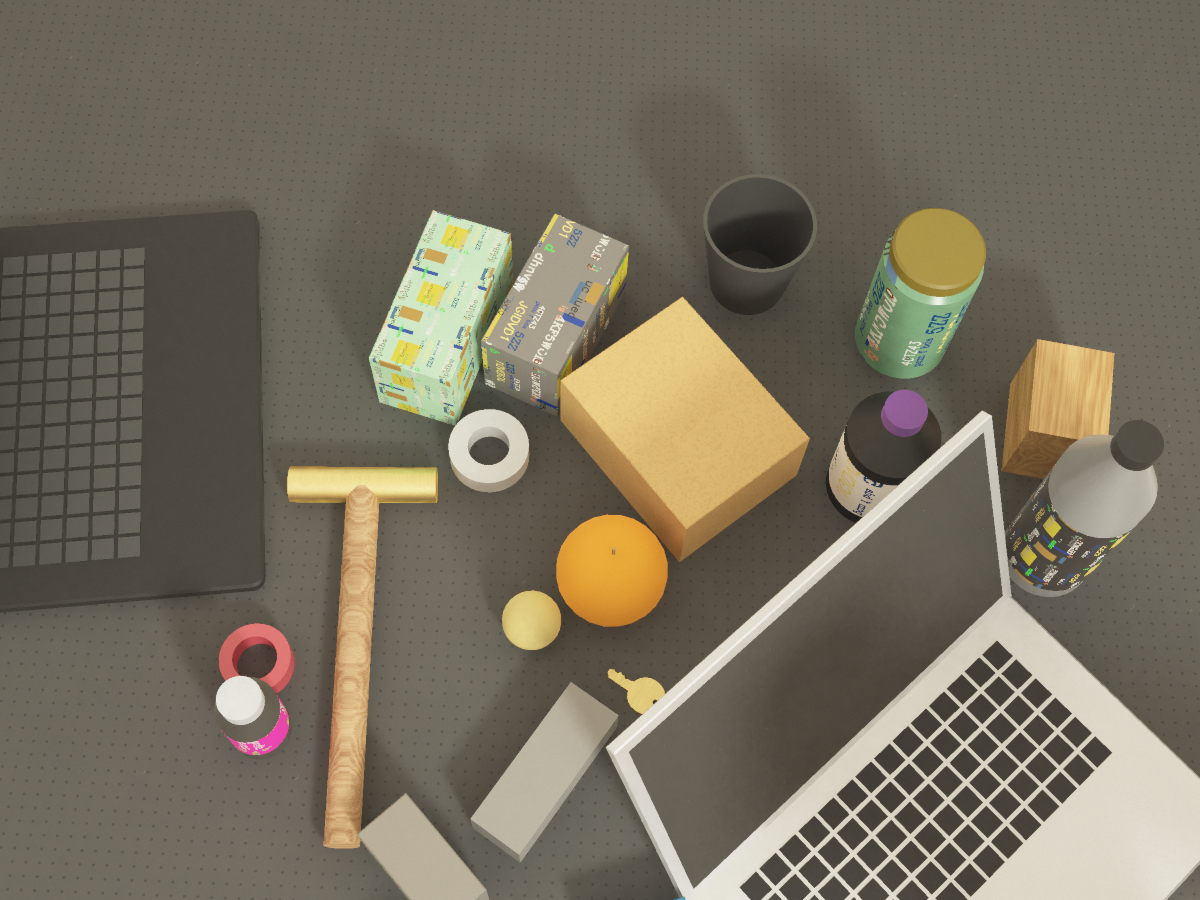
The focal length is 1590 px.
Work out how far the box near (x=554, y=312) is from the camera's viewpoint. About 118.6 cm.
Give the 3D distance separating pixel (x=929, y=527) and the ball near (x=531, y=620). About 28.7 cm.
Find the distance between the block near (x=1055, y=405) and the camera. About 116.4 cm.
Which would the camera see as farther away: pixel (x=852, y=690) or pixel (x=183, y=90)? Pixel (x=183, y=90).
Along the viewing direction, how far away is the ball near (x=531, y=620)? About 112.7 cm.
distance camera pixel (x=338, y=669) About 113.0 cm.
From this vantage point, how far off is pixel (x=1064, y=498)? About 105.7 cm.
